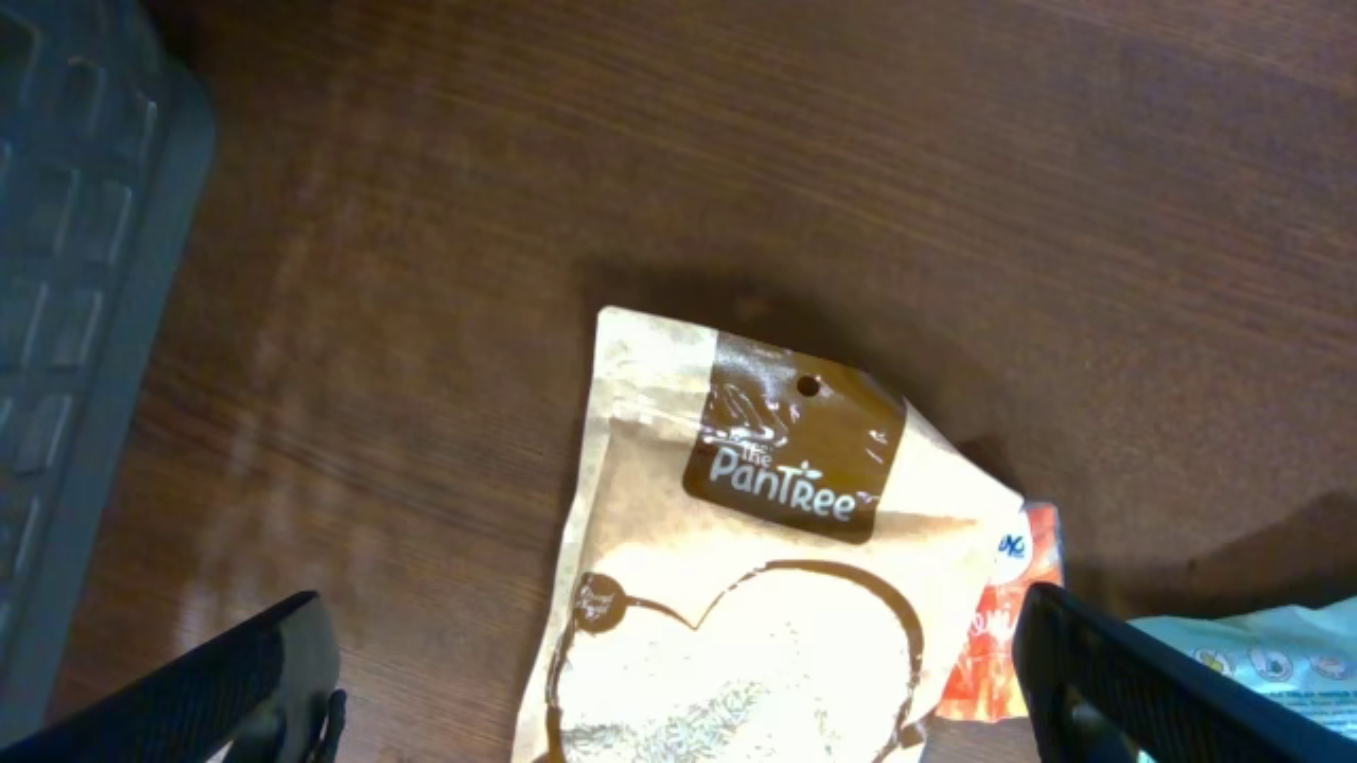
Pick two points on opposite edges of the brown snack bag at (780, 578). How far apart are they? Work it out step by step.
True span ≈ 15.1 cm
Edges: (564, 535), (969, 617)
Span in pixels = √((969 − 564)² + (617 − 535)²) = 413 px
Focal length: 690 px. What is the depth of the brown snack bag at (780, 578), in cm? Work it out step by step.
Distance = focal length × true span / span in pixels = 690 × 15.1 / 413 = 25.2 cm
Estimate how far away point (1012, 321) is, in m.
0.27
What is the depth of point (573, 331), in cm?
27.5
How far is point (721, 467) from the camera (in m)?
0.25
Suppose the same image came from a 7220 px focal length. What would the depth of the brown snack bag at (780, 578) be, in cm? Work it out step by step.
Distance = focal length × true span / span in pixels = 7220 × 15.1 / 413 = 264.0 cm
